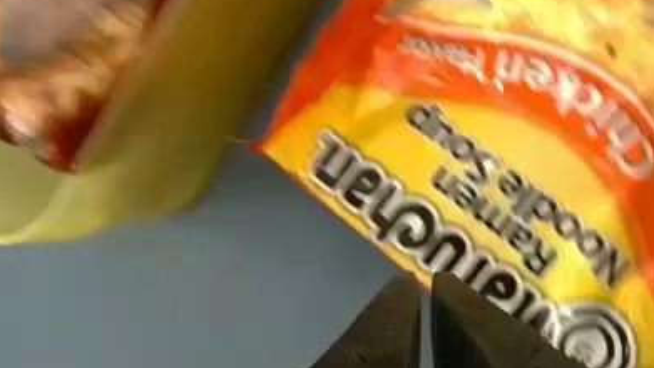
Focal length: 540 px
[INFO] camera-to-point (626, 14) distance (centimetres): 12.8
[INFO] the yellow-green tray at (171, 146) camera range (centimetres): 16.0
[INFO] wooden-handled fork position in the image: Not visible
